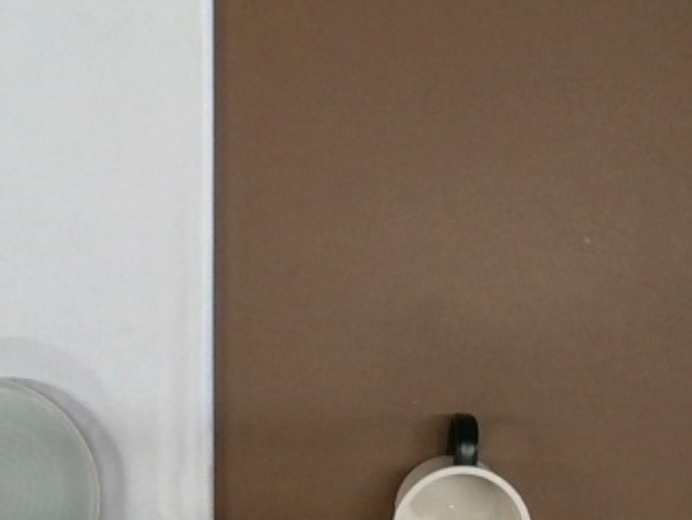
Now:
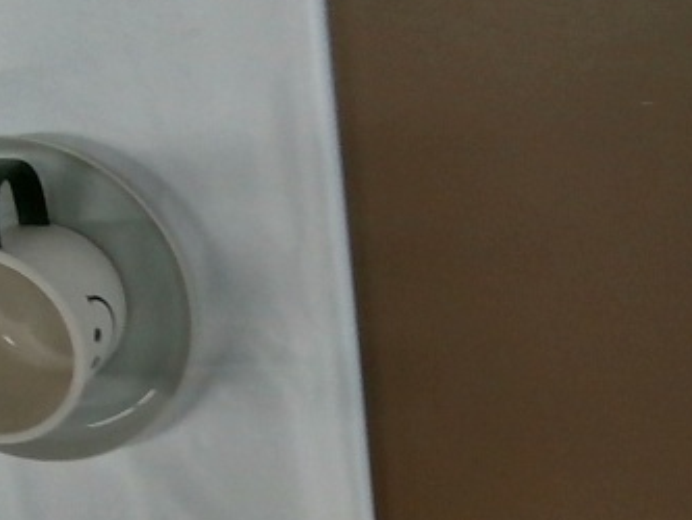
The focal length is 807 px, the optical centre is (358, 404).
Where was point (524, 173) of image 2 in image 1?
[333, 438]
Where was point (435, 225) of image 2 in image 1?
[273, 466]
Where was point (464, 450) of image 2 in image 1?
out of view
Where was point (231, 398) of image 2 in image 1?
out of view
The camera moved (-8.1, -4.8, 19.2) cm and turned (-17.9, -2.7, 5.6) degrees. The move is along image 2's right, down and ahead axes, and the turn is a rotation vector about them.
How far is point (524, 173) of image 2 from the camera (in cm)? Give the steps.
Match in image 1: (333, 438)
Lens distortion: small
With the camera's turn undone = (333, 438) rotated by (17.9, 2.7, -5.6) degrees = (362, 181)
Disparity in x = 362 - 524 = -162 px
Pixels from centre = 362 - 358 = 4 px
Depth = (focal length · move right - pixels from centre · move ahead) / disparity = (807 · (-8.1) - 4 · 19.2) / (-162) = (-6536.7 - 76.8) / (-162) = -6613.5 / (-162) = 40.8 cm
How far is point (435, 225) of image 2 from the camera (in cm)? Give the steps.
Match in image 1: (273, 466)
Lens distortion: small
With the camera's turn undone = (273, 466) rotated by (17.9, 2.7, -5.6) degrees = (304, 217)
Disparity in x = 304 - 435 = -131 px
Pixels from centre = 304 - 358 = -54 px
Depth = (focal length · move right - pixels from centre · move ahead) / disparity = (807 · (-8.1) - (-54) · 19.2) / (-131) = (-6536.7 - (-1036.8)) / (-131) = -5499.9 / (-131) = 42.0 cm
